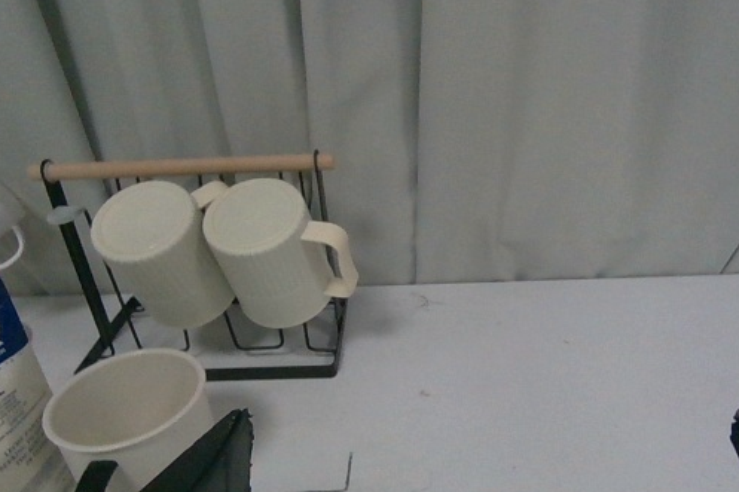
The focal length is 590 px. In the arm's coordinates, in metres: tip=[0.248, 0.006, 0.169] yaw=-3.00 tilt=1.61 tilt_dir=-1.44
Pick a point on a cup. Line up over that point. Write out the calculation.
Cup: at (134, 410)
Going straight down, the gripper lands: below the picture
Offset right in the picture ≈ -0.216 m
Offset up in the picture ≈ 0.247 m
Picture right, in the arm's axes = (cos(yaw), sin(yaw)) = (cos(-3.00), sin(-3.00)) = (-0.990, -0.141)
Picture up, in the arm's axes = (-sin(yaw), cos(yaw)) = (0.141, -0.990)
Move = offset right × picture right + offset up × picture up = -0.216 × (-0.990, -0.141) + 0.247 × (0.141, -0.990) = (0.249, -0.214) m
Target = tip + move = (0.248, 0.006) + (0.249, -0.214) = (0.497, -0.208) m
Length of the move = √(0.249² + (-0.214)²) = 0.328 m
Lined up before moving (within 0.02 m)? 0.328 ≥ 0.02, so no
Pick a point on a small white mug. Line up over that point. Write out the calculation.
Small white mug: at (147, 228)
Going straight down, the gripper lands: below the picture
Offset right in the picture ≈ -0.203 m
Offset up in the picture ≈ 0.309 m
Picture right, in the arm's axes = (cos(yaw), sin(yaw)) = (cos(-3.00), sin(-3.00)) = (-0.990, -0.141)
Picture up, in the arm's axes = (-sin(yaw), cos(yaw)) = (0.141, -0.990)
Move = offset right × picture right + offset up × picture up = -0.203 × (-0.990, -0.141) + 0.309 × (0.141, -0.990) = (0.245, -0.277) m
Target = tip + move = (0.248, 0.006) + (0.245, -0.277) = (0.493, -0.271) m
Length of the move = √(0.245² + (-0.277)²) = 0.370 m
Lined up before moving (within 0.02 m)? 0.370 ≥ 0.02, so no
